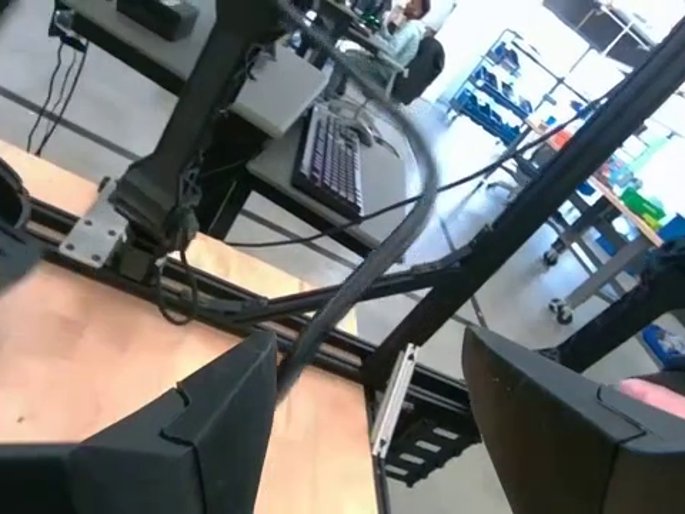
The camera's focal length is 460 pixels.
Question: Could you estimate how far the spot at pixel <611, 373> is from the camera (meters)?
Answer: approximately 3.351 m

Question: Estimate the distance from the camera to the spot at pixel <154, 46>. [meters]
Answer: approximately 0.799 m

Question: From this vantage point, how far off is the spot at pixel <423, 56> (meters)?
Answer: approximately 3.927 m

